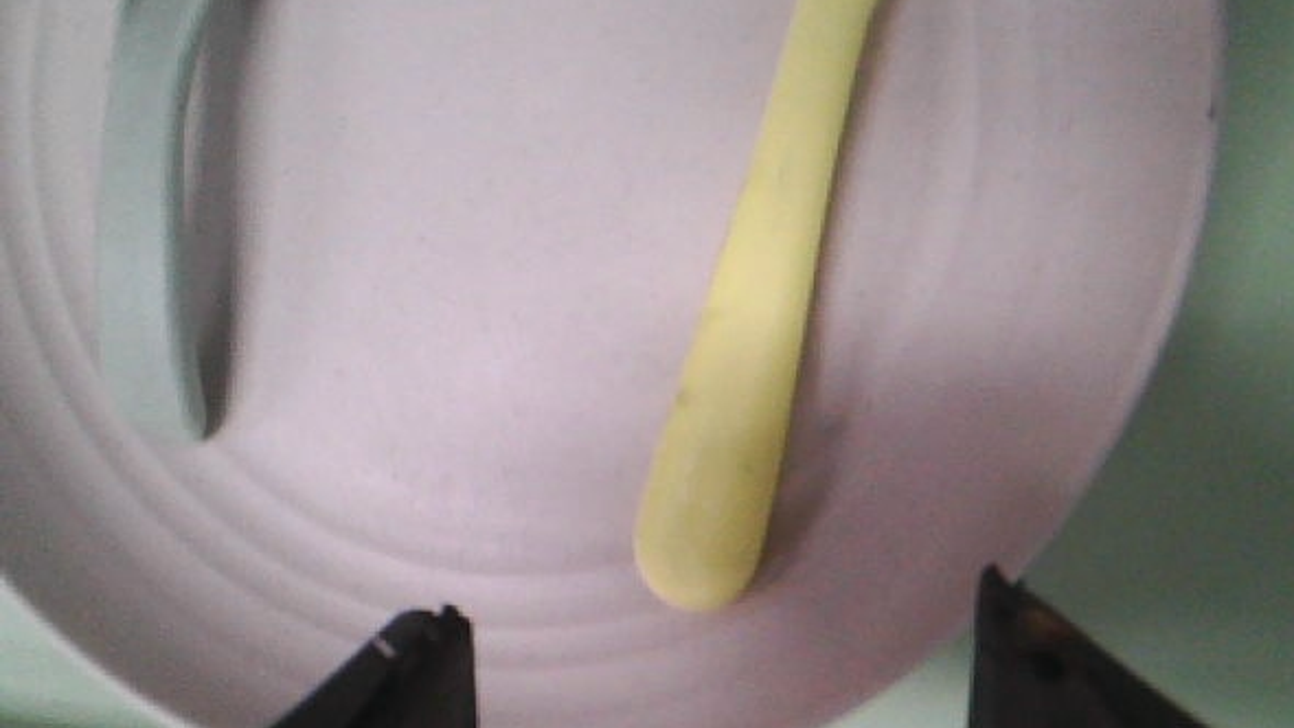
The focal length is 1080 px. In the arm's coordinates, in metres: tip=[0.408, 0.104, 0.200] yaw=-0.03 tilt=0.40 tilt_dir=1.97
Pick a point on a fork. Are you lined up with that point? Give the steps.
Fork: at (713, 476)
Going straight down, the gripper lands at: (786, 578)
Offset right in the image ≈ -0.014 m
Offset up in the image ≈ 0.017 m
Image right, in the arm's axes = (cos(yaw), sin(yaw)) = (cos(-0.03), sin(-0.03)) = (1.000, -0.030)
Image up, in the arm's axes = (-sin(yaw), cos(yaw)) = (0.030, 1.000)
Move = offset right * image right + offset up * image up = -0.014 * (1.000, -0.030) + 0.017 * (0.030, 1.000) = (-0.013, 0.017) m
Target = tip + move = (0.408, 0.104) + (-0.013, 0.017) = (0.395, 0.121) m
Length of the move = sqrt((-0.013)^2 + 0.017^2) = 0.021 m
Lined up (within 0.02 m)? 0.021 >= 0.02, so no
